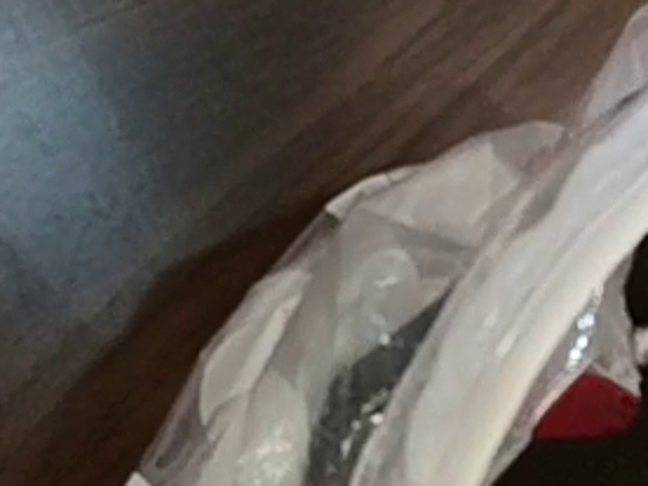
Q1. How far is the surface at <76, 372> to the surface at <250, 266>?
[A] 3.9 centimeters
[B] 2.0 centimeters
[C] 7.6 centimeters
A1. A

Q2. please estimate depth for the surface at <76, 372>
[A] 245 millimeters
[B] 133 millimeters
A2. B

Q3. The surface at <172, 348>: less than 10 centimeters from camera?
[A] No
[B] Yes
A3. A

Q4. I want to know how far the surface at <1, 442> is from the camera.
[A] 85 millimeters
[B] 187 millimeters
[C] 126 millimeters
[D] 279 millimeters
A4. C

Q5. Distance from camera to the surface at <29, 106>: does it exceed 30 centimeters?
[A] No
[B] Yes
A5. A

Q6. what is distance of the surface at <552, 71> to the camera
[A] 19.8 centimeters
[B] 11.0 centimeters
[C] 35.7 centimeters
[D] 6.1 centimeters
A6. A

